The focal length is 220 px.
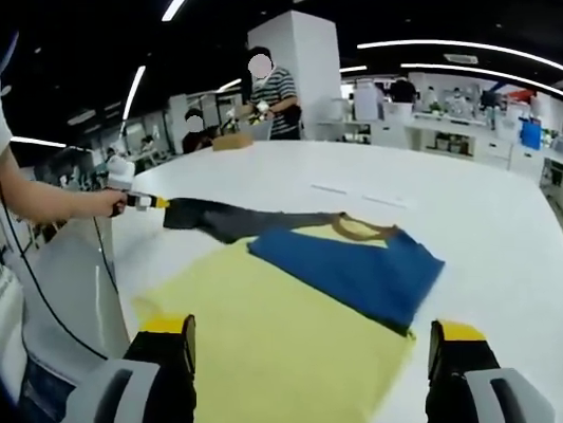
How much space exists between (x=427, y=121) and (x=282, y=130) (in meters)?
2.07

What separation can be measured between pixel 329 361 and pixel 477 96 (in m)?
5.91

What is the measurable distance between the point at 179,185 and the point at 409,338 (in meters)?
0.98

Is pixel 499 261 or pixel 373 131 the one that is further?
pixel 373 131

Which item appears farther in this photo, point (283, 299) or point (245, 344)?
point (283, 299)

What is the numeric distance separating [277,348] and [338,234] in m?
0.24

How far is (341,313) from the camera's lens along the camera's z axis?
243 millimetres

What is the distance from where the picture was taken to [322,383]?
16.9cm

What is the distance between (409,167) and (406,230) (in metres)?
0.41

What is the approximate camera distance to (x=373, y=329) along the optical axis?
0.21 metres

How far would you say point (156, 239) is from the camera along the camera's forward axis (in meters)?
0.50

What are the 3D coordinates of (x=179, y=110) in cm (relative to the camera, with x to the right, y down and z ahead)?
(-256.2, -243.4, 467.3)

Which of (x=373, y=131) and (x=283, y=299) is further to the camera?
(x=373, y=131)

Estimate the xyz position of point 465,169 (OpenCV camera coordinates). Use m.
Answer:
(0.661, -0.160, 0.604)

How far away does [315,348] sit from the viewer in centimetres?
20.8

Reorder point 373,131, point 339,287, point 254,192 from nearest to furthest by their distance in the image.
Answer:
point 339,287 → point 254,192 → point 373,131

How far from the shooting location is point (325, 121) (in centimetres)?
277.0

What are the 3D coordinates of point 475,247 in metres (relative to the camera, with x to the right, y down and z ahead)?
(0.328, 0.062, 0.272)

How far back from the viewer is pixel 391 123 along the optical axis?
81.71 inches

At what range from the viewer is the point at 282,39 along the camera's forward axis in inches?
100.30

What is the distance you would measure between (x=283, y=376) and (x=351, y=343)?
0.267 feet

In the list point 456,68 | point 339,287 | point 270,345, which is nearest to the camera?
point 270,345

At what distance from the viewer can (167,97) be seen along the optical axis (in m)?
4.37
